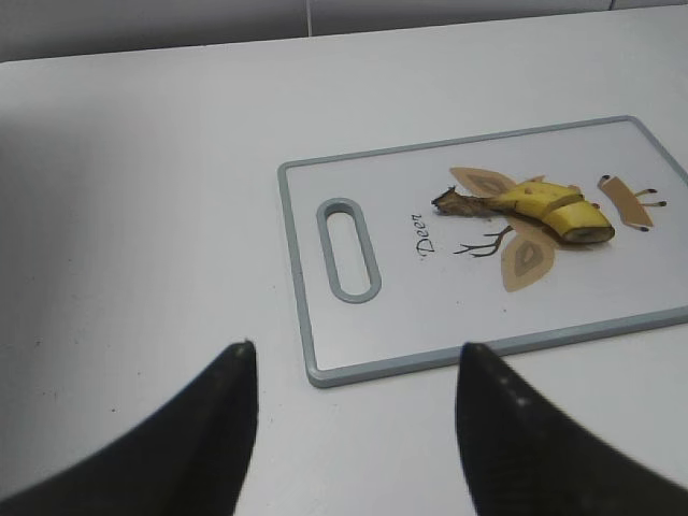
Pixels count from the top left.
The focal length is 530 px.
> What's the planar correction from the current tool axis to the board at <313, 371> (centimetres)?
2.7 to the left / 13.8 down
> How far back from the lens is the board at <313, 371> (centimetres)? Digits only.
36.2
